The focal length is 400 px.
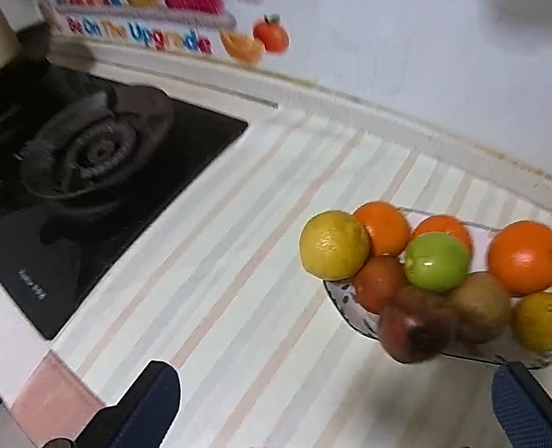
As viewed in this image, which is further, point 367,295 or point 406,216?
point 406,216

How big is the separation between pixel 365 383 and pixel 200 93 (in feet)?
1.715

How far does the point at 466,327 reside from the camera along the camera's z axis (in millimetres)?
318

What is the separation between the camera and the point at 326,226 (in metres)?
0.345

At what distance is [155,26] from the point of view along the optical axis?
0.649 m

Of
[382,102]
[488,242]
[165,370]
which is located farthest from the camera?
[382,102]

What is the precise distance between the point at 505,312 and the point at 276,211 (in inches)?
10.96

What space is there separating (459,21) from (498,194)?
229 mm

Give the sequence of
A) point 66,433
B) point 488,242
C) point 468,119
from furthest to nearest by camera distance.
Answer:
point 468,119 → point 488,242 → point 66,433

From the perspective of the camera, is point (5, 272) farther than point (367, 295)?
Yes

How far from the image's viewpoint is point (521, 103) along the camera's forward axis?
0.380 m

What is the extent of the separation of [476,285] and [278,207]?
24.7 cm

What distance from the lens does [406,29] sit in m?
0.406

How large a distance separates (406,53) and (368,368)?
358 millimetres

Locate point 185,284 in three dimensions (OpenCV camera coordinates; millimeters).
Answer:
(-100, 65, 427)

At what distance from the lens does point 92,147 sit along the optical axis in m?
0.565

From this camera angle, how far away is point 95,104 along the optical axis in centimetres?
59.0

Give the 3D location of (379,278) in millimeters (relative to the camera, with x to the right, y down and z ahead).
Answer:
(91, 48, 342)

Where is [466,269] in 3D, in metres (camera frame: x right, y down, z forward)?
(0.166, 0.039, 0.322)

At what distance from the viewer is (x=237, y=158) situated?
0.539 m

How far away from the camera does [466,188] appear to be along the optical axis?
18.56 inches

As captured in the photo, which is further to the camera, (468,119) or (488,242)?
(468,119)

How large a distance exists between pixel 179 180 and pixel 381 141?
278 millimetres
